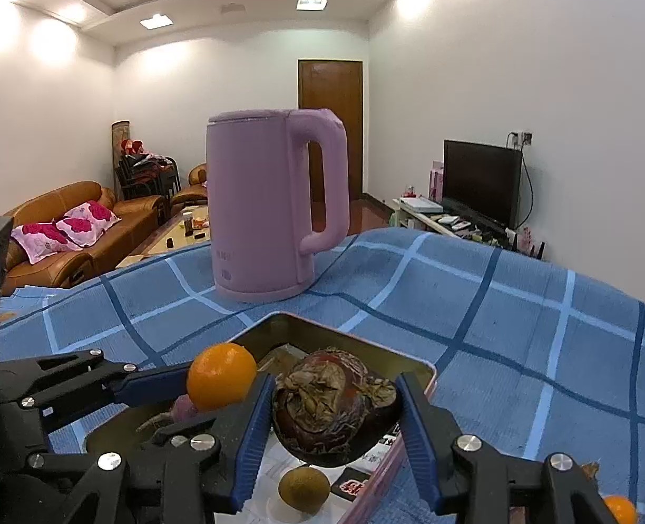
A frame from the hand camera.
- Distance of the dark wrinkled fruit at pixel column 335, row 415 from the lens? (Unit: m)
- 0.093 m
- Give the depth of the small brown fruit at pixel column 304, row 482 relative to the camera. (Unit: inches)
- 5.8 in
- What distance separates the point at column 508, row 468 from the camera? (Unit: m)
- 0.058 m
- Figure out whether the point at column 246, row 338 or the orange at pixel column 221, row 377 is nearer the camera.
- The orange at pixel column 221, row 377
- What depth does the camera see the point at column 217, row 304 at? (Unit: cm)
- 38.3 cm
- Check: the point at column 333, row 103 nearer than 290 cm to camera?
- Nope
